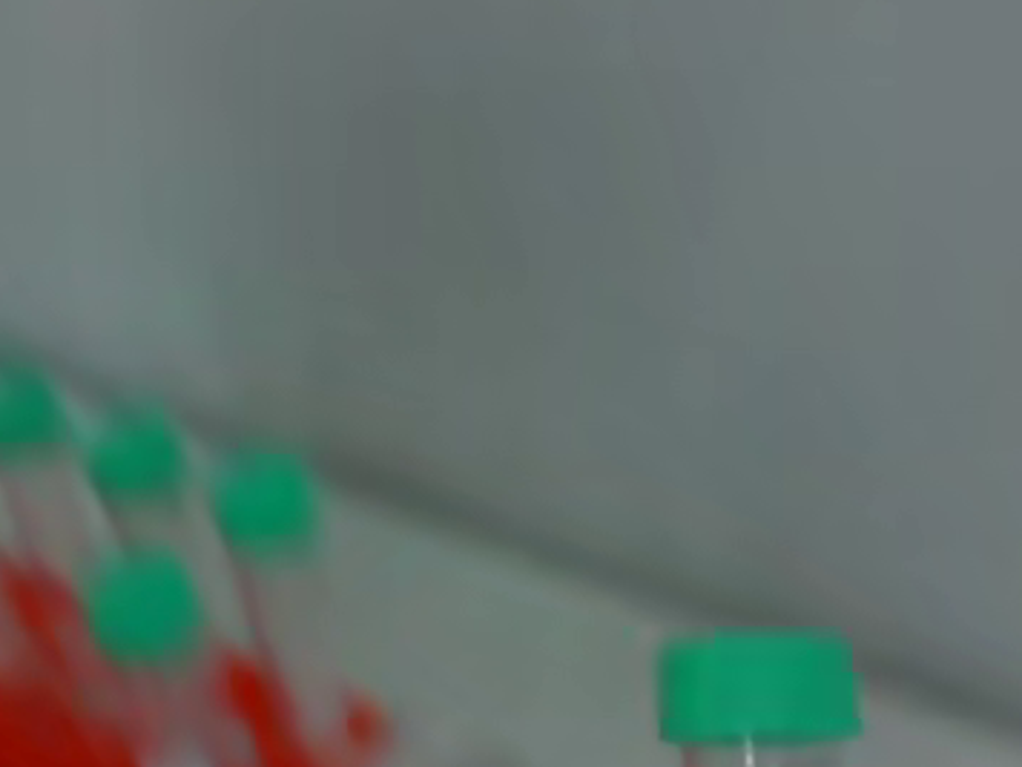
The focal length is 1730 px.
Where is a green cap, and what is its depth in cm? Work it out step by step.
Location: (139, 596)
Edge pixels: (128, 556), (160, 664)
Size in pixels = √((160 - 128)² + (664 - 556)²) = 113 px
Real size ≈ 2.2 cm
Distance from the camera = focal length × real size / size in pixels = 1730 × 2.2 / 113 = 33.7 cm
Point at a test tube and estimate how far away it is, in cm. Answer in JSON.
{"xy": [190, 745], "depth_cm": 35.0}
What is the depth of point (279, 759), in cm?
38.7
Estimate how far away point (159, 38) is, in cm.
53.5
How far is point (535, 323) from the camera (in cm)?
50.0
